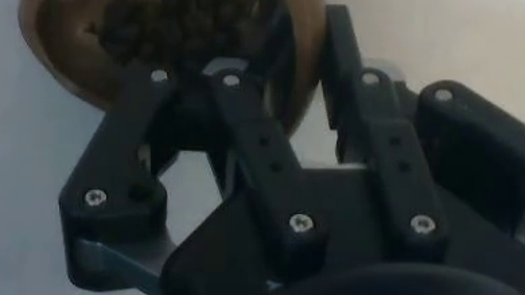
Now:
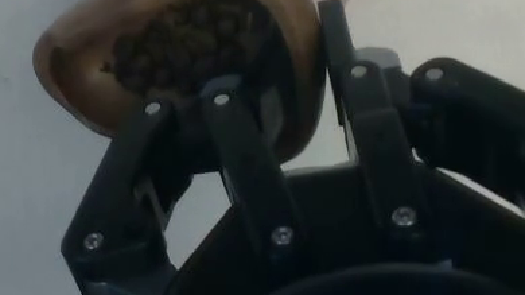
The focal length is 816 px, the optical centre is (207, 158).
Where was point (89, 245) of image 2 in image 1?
moved
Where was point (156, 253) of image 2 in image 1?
on the gripper
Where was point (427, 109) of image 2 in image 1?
moved
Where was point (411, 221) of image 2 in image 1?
moved
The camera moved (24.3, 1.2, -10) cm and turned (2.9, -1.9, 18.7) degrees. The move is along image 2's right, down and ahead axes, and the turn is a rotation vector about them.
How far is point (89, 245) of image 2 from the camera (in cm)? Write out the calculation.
Match in image 1: it moved, so can't triangulate
Depth ≈ 15.4 cm
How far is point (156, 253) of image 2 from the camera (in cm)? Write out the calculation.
Match in image 1: it moves with the camera, so can't triangulate
Depth ≈ 15.6 cm
